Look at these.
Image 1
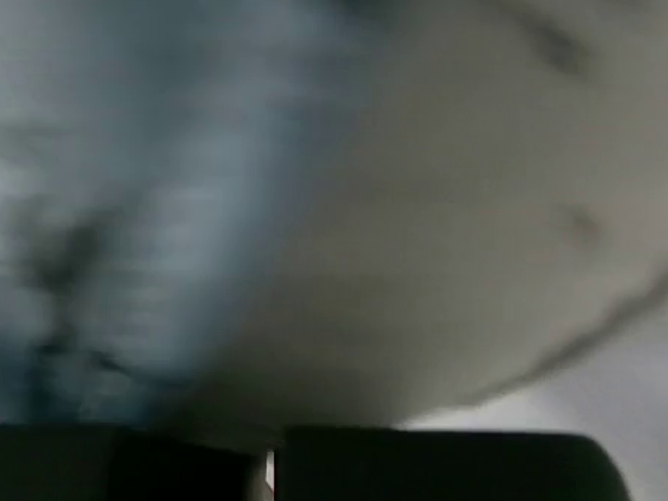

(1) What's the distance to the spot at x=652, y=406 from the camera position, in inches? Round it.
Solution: 7
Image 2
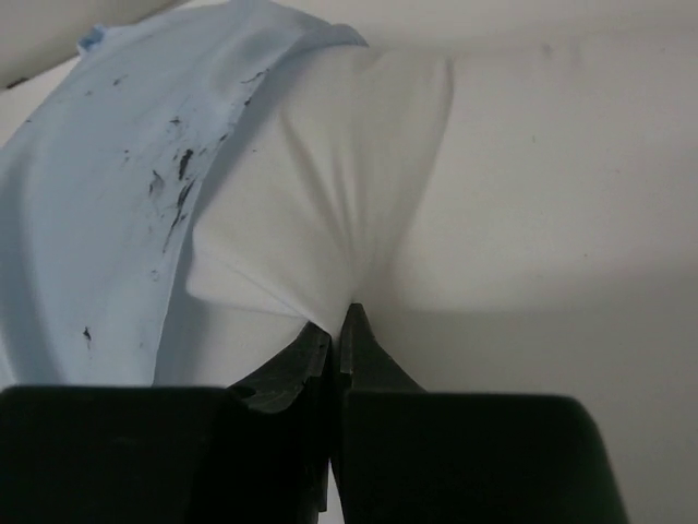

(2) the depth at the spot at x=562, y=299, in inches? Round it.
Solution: 6
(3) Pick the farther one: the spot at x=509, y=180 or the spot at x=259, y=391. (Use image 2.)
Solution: spot at x=509, y=180
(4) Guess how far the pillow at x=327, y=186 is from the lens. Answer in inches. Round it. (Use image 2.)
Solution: 7
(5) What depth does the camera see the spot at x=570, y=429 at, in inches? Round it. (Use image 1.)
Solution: 8
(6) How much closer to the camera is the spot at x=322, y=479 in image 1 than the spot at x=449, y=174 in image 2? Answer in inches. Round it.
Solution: 6
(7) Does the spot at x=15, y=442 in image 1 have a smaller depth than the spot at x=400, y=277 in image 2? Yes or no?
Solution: yes
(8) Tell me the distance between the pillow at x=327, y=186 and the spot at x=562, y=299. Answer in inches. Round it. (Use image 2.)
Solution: 4
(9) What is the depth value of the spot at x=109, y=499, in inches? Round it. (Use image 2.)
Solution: 1
